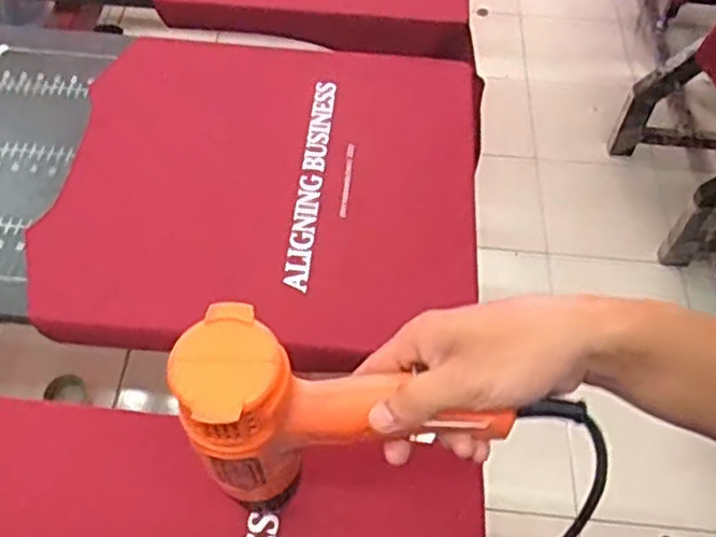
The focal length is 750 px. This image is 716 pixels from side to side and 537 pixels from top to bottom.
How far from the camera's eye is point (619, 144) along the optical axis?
206.5cm

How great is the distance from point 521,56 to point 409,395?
6.432 ft

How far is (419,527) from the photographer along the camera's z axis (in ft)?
1.919

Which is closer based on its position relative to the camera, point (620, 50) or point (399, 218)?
point (399, 218)

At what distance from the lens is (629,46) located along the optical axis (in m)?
2.272

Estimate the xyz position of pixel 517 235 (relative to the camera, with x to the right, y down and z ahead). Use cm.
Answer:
(39.3, -8.4, 187.9)

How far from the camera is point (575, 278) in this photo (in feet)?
6.113

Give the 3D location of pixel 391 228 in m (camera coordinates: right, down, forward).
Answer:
(0.034, -0.041, 0.768)

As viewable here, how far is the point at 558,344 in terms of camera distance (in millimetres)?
386

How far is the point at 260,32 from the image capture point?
1.038m

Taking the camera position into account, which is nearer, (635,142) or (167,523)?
(167,523)

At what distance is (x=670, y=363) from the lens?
0.405m

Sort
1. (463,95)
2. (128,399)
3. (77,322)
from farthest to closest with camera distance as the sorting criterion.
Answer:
(128,399) > (463,95) > (77,322)

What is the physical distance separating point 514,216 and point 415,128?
3.694 feet

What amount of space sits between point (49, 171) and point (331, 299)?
1.109 ft

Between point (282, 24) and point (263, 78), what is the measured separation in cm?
17.0

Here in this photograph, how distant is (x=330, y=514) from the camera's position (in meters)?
0.591

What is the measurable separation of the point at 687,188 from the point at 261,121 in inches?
64.69

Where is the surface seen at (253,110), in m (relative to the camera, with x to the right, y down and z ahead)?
(-0.122, -0.184, 0.857)

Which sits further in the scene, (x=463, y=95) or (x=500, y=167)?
(x=500, y=167)

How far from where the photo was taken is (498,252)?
6.073 feet

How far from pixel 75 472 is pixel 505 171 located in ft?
5.156

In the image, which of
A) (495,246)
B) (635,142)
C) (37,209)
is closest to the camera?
(37,209)
